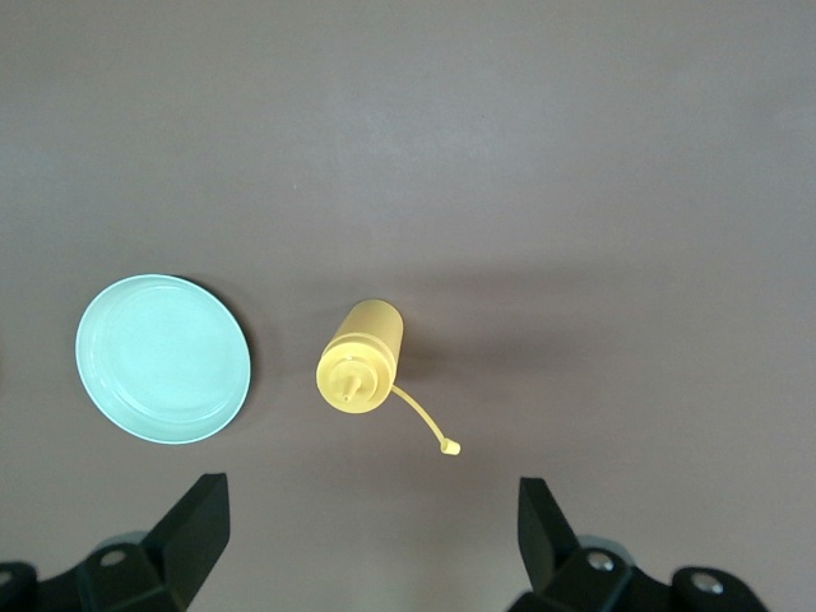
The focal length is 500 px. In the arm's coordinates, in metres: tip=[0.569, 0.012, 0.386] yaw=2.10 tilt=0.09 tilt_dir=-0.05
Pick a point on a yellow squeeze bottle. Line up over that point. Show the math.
Yellow squeeze bottle: pixel (361, 357)
Where the gripper would land: (414, 296)
Gap right in the picture ~ -0.038 m
Gap up in the picture ~ -0.021 m
Picture right, in the arm's axes = (cos(yaw), sin(yaw)) = (cos(2.10), sin(2.10)) = (-0.505, 0.863)
Picture up, in the arm's axes = (-sin(yaw), cos(yaw)) = (-0.863, -0.505)
Move = gap right * picture right + gap up * picture up = -0.038 * (-0.505, 0.863) + (-0.021) * (-0.863, -0.505) = (0.037, -0.022) m
Goal = tip + move = (0.569, 0.012) + (0.037, -0.022) = (0.606, -0.010) m
Distance to move = sqrt(0.037**2 + (-0.022)**2) = 0.043 m
Already lined up (within 0.02 m)? 0.043 >= 0.02, so no
